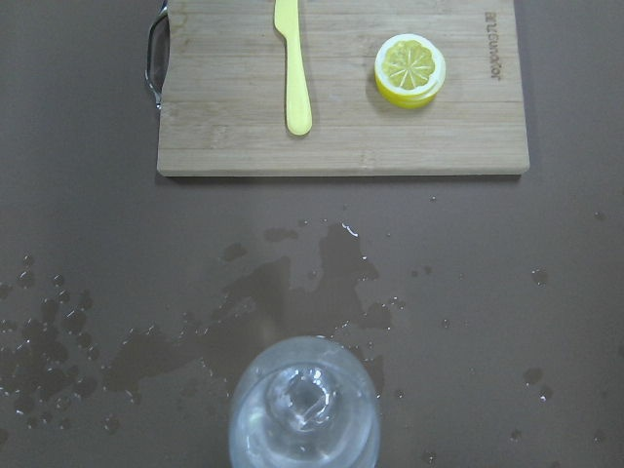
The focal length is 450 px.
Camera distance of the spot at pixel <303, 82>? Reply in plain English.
Close to 40.2 centimeters.
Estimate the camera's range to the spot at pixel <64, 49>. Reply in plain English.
43.4 centimeters from the camera.
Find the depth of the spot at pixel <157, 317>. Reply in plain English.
Roughly 38.8 centimeters.
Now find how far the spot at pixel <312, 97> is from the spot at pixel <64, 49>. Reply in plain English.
The distance is about 24.7 centimeters.
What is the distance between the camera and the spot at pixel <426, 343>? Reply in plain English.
It's roughly 38.5 centimeters from the lens.
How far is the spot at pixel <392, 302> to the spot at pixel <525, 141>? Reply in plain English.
Looks like 18.6 centimeters.
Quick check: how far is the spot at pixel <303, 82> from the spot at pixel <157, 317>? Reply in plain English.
Approximately 24.2 centimeters.
